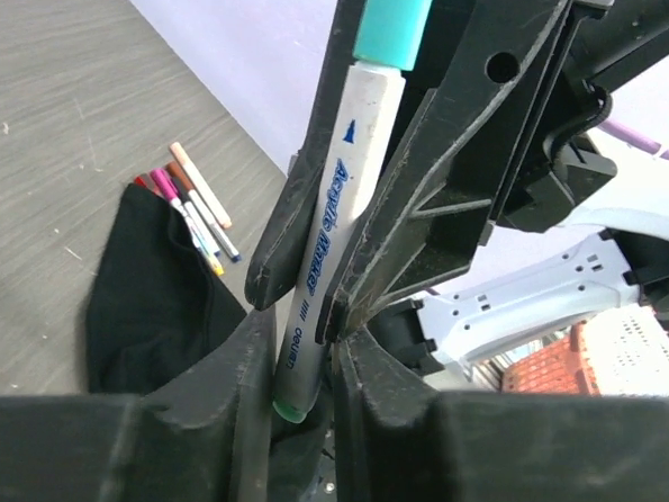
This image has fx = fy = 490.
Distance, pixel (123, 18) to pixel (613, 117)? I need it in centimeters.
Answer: Approximately 65.7 centimeters.
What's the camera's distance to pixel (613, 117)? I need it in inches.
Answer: Depth: 24.9 inches.
